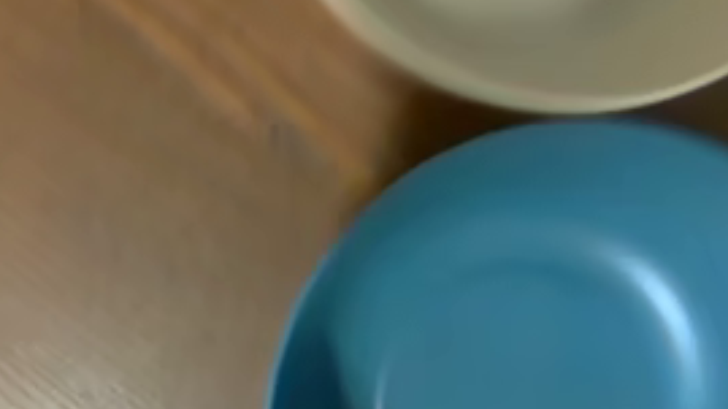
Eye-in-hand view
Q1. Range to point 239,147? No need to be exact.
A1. Relative to the camera, point 239,147 sits at a depth of 29 centimetres.

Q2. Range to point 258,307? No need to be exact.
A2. Relative to the camera, point 258,307 sits at a depth of 29 centimetres.

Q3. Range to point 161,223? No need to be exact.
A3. Relative to the camera, point 161,223 sits at a depth of 29 centimetres.

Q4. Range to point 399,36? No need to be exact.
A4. Relative to the camera, point 399,36 sits at a depth of 28 centimetres.

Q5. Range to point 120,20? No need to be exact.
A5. Relative to the camera, point 120,20 sits at a depth of 29 centimetres.

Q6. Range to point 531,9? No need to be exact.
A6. Relative to the camera, point 531,9 sits at a depth of 30 centimetres.

